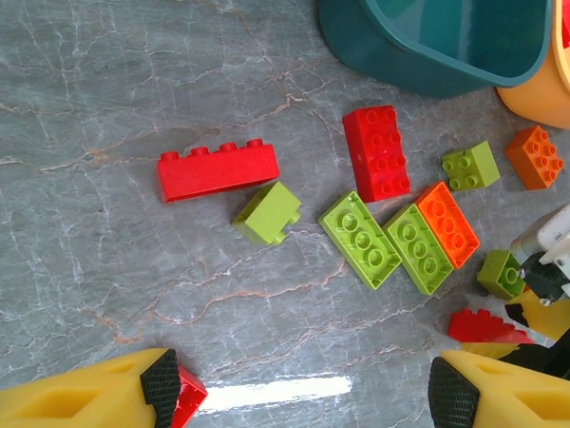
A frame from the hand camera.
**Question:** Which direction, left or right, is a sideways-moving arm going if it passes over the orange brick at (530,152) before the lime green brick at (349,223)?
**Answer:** Left

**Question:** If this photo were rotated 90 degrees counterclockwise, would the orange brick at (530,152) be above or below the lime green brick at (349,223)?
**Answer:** Above

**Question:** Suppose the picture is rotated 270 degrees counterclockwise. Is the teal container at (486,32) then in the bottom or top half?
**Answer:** Bottom

